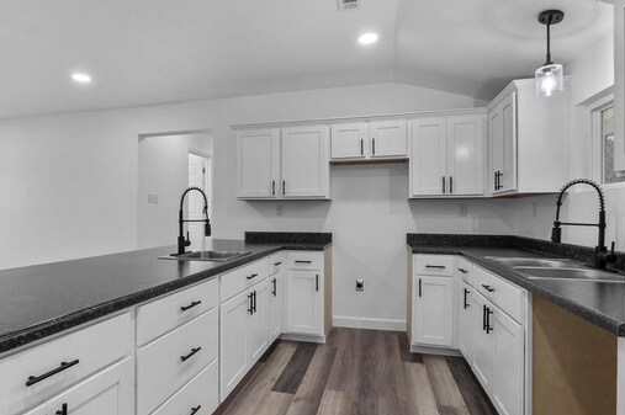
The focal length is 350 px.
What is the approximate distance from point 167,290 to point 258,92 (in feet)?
9.82

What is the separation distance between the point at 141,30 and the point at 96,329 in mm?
2519

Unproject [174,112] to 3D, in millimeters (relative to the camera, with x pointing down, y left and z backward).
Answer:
(-1167, 1709, -4261)

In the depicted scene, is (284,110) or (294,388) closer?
(294,388)

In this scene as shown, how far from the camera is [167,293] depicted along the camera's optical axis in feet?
4.83

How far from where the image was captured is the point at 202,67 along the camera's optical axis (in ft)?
11.0

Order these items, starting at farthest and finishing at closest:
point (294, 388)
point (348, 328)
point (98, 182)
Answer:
point (98, 182) → point (348, 328) → point (294, 388)

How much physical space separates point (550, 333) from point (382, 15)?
224 centimetres

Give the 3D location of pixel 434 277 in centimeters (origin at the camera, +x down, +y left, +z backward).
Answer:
(61, -104, -305)

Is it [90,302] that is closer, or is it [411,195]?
[90,302]

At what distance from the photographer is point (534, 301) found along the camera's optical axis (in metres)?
1.66

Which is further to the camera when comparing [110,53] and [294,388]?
[110,53]

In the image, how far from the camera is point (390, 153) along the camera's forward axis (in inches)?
133

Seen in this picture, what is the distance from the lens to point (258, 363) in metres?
2.80

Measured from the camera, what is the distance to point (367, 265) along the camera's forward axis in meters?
3.76

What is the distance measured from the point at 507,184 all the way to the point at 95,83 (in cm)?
417

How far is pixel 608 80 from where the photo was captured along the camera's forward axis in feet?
7.53

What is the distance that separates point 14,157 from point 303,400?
531 cm

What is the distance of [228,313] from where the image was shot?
211cm

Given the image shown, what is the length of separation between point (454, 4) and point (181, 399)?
9.18 feet

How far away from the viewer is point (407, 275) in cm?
359

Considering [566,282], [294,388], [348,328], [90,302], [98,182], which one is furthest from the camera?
[98,182]

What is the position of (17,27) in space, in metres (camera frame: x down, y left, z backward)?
(-1.43, 2.34, -2.69)
